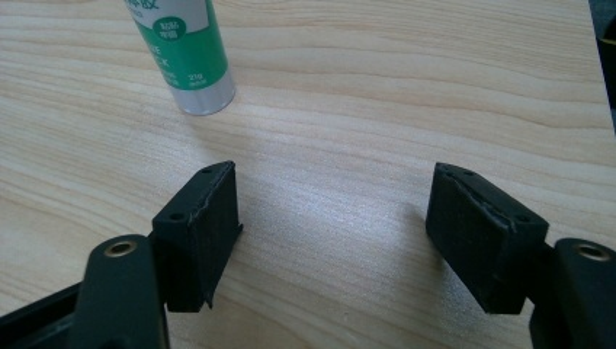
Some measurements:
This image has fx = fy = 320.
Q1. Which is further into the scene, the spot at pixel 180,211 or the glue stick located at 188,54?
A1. the glue stick located at 188,54

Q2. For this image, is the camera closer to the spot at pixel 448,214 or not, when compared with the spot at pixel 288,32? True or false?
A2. true

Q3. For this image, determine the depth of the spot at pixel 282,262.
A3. around 10.0 centimeters

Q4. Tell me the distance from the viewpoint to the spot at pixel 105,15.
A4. around 15.9 centimeters

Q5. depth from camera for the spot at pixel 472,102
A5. around 13.2 centimeters

